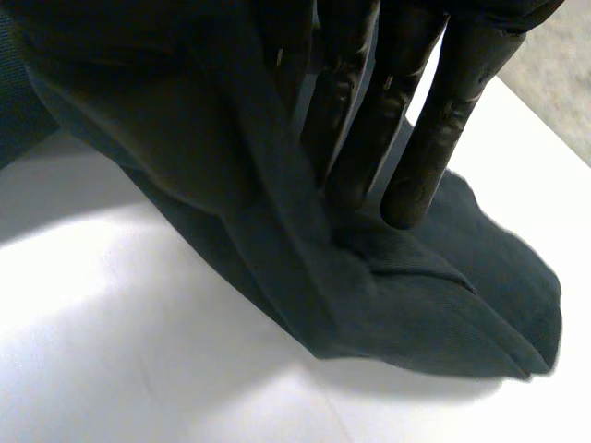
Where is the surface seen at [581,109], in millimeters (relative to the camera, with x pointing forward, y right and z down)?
(485, 389, -147)

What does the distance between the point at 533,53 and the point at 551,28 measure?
0.035 meters

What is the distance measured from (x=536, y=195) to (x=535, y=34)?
305mm

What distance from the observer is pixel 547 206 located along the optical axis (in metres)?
0.341

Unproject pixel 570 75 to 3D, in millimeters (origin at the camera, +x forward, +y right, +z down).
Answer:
(486, 375, -193)

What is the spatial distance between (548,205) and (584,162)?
22.4 centimetres

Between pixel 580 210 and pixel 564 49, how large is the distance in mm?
254

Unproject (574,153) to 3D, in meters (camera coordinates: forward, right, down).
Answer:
(0.489, 0.384, -0.088)

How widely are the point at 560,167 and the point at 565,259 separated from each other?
18.8 centimetres

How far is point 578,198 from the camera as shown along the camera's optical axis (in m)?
0.395

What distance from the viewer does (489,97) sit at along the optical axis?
470 millimetres

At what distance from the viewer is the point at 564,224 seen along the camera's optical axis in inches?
13.14

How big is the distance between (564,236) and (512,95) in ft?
0.939

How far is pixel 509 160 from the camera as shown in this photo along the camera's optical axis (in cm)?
36.8

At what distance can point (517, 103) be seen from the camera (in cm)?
50.4

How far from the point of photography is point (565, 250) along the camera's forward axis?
0.307 metres

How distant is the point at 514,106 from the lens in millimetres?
492

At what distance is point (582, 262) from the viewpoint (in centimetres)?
30.5
